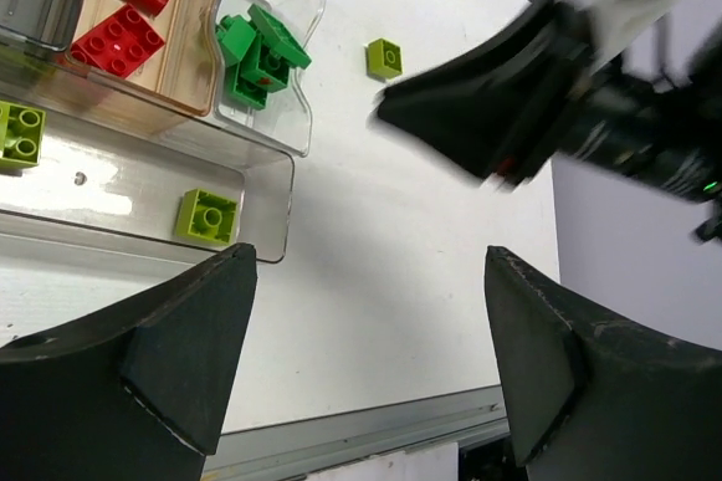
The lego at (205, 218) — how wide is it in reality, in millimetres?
About 36 millimetres
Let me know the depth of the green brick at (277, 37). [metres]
About 0.345 metres
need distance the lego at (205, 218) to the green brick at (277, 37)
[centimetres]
About 13.7 centimetres
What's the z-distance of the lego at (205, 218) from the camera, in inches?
About 13.5 inches
